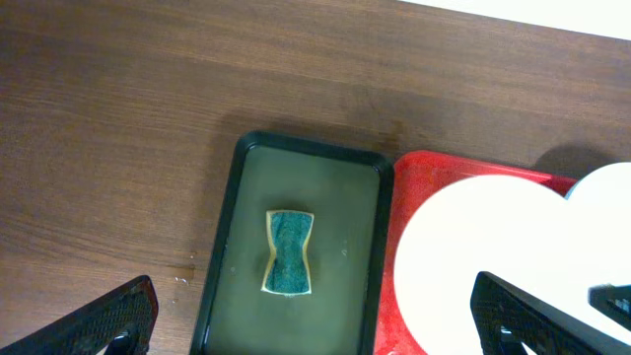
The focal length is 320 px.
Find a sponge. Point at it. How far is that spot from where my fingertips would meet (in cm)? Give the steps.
Where the fingertips would meet: pixel (313, 291), depth ~ 9.5 cm
Sponge: pixel (290, 223), depth ~ 36.1 cm
Forward = object depth - fingertip depth = 36.1 - 9.5 = 26.6 cm
Right of the fingertips ~ -2.9 cm
Down from the fingertips ~ 1.7 cm
Total distance = sqrt(forward**2 + right**2 + down**2) = sqrt(26.6**2 + (-2.9)**2 + 1.7**2) = 26.8 cm
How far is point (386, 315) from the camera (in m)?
0.377
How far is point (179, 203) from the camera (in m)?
0.388
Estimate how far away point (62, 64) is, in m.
0.412
